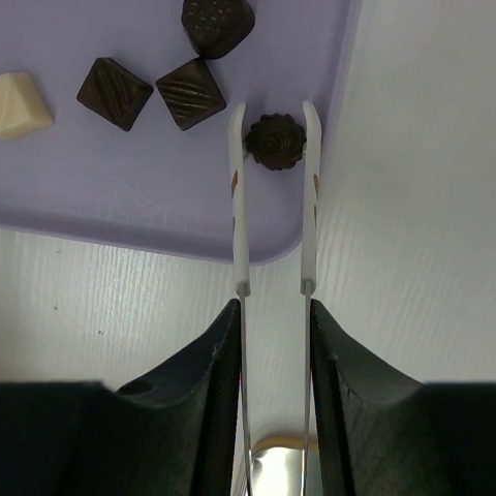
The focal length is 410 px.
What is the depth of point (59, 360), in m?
0.243
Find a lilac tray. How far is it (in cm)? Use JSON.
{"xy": [148, 188], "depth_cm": 21.6}
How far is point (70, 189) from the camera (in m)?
0.215
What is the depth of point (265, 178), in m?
0.216
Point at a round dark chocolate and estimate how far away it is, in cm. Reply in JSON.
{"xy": [276, 140], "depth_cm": 19.8}
